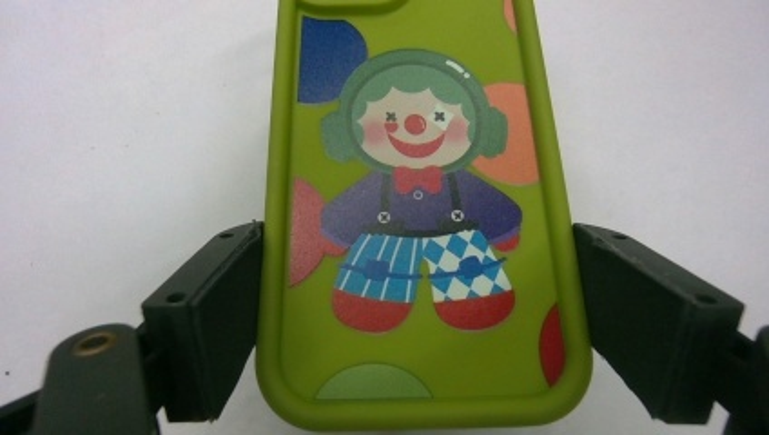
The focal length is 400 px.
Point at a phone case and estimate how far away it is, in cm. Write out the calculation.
Position in the image: (423, 330)
Opposite edges: (267, 214), (568, 214)
Size in the image = 568 − 267 = 301 px
True size ≈ 6.7 cm
Distance = focal length × true size ÷ size in the image = 400 × 6.7 ÷ 301 = 8.9 cm
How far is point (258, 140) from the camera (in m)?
0.169
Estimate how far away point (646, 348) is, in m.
0.067
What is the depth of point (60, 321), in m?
0.133
